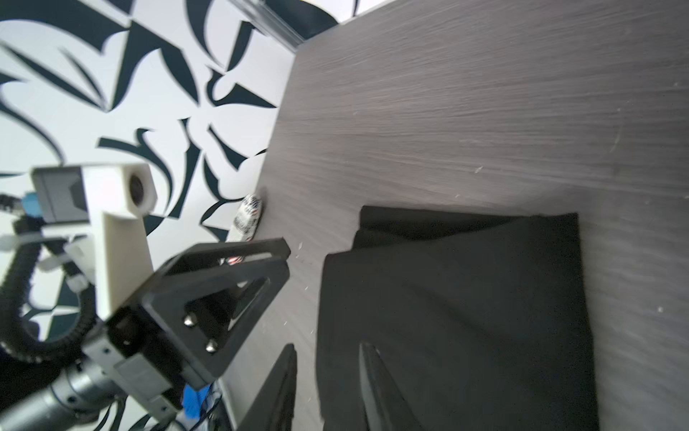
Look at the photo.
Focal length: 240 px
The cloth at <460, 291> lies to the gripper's right.
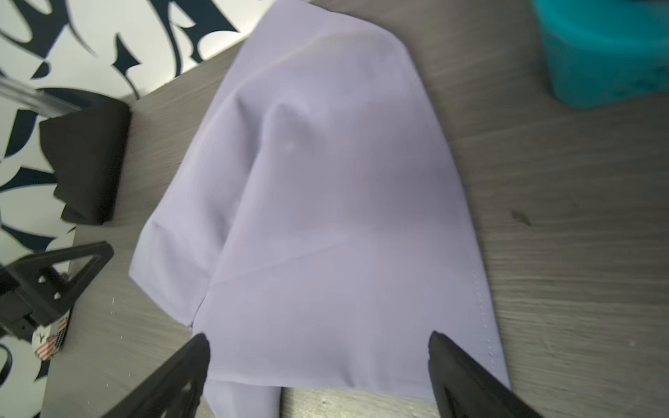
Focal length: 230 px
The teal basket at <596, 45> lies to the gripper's right.
